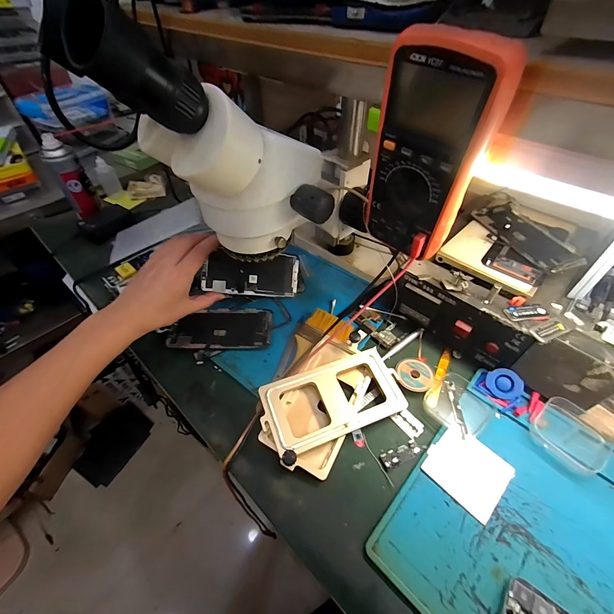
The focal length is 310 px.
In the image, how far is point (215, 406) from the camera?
0.359 metres

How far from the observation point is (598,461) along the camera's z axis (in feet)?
1.013

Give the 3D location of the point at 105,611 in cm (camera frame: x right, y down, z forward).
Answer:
(-51.9, 78.5, 79.1)

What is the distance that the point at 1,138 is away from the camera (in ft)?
2.089

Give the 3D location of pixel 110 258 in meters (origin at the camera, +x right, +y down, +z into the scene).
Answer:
(-0.337, -0.083, 0.527)

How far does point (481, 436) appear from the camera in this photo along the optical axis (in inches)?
12.78

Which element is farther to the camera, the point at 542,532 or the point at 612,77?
the point at 542,532

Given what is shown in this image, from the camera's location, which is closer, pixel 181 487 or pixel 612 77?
pixel 612 77

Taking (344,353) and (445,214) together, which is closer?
(445,214)

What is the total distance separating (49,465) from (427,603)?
1.156 meters

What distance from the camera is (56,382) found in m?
0.294

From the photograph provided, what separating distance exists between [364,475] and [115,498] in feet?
3.297

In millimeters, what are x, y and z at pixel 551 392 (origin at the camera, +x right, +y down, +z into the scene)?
(279, 98, 350)

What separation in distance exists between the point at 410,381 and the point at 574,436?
0.175 meters

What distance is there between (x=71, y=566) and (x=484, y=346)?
119.5cm

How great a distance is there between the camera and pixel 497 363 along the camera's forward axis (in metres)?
0.365

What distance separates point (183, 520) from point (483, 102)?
116.7 centimetres

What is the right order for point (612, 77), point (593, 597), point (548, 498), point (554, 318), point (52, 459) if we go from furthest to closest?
point (52, 459) > point (554, 318) > point (548, 498) > point (593, 597) > point (612, 77)

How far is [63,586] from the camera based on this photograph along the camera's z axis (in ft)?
2.699

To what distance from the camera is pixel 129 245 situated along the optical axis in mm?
545

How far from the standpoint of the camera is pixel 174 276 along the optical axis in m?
0.370

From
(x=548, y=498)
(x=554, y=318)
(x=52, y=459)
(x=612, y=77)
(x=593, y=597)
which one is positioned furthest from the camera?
(x=52, y=459)

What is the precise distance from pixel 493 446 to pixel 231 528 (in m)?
0.898
